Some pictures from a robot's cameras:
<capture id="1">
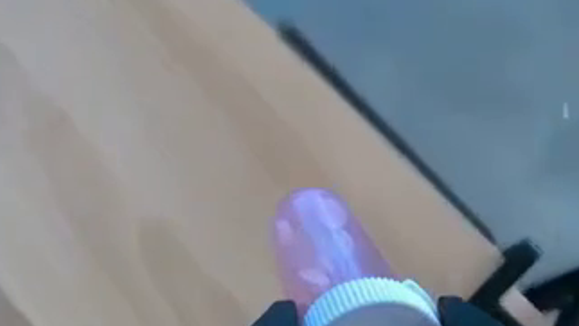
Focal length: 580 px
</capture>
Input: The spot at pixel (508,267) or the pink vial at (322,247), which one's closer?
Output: pink vial at (322,247)
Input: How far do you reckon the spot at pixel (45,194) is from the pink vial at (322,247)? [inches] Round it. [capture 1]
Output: 8
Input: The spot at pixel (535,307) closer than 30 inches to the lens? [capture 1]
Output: Yes.
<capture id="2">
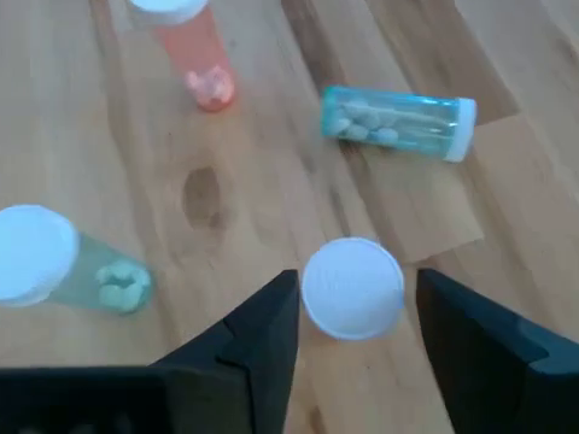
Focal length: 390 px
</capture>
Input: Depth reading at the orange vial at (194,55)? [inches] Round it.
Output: 6
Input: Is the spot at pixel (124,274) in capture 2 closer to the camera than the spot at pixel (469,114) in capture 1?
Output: Yes.
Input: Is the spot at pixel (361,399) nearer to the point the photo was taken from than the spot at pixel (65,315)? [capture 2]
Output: Yes.
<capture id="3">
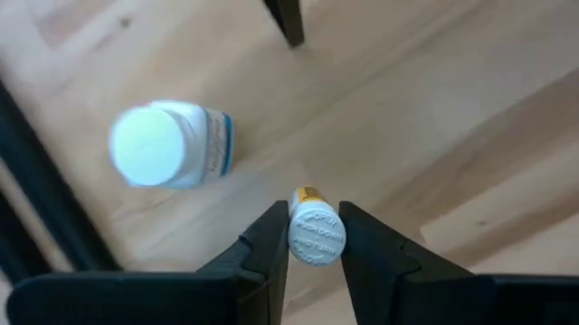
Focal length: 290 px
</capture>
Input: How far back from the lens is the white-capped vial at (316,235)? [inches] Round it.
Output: 3
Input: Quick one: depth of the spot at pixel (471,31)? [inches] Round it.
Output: 8
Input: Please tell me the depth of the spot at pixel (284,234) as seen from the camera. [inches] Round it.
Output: 3
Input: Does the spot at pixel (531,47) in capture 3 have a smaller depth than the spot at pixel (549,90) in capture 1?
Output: Yes.
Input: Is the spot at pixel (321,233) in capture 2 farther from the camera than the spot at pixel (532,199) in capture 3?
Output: No.
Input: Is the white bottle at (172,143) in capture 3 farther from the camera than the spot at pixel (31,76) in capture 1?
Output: No.
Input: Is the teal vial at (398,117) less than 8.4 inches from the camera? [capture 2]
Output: Yes.
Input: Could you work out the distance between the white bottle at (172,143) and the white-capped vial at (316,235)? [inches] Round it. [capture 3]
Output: 4
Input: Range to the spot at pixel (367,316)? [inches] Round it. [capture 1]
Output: 4
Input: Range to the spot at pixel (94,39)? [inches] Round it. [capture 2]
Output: 8
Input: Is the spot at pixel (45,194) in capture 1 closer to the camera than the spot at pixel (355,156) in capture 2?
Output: No.
